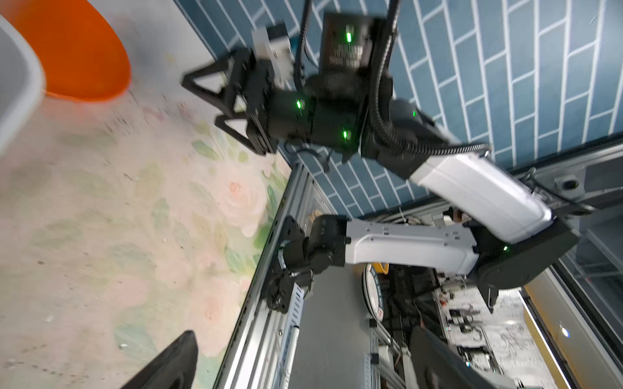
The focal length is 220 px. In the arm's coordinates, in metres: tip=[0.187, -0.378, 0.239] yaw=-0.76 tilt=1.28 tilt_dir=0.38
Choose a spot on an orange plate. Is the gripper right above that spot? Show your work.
Orange plate: pixel (76, 45)
Going straight down, the gripper lands at: (99, 357)
Error right in the image ≈ -0.146 m
Error up in the image ≈ 0.283 m
Image right, in the arm's axes = (cos(yaw), sin(yaw)) = (cos(-0.76), sin(-0.76)) = (0.725, -0.689)
Image up, in the arm's axes = (-sin(yaw), cos(yaw)) = (0.689, 0.725)
Move = error right · image right + error up · image up = -0.146 · (0.725, -0.689) + 0.283 · (0.689, 0.725) = (0.089, 0.306) m
Goal = tip + move = (0.187, -0.378) + (0.089, 0.306) = (0.276, -0.072) m
Length of the move = √(0.089² + 0.306²) = 0.319 m
Lined up (within 0.02 m)? 0.319 ≥ 0.02, so no
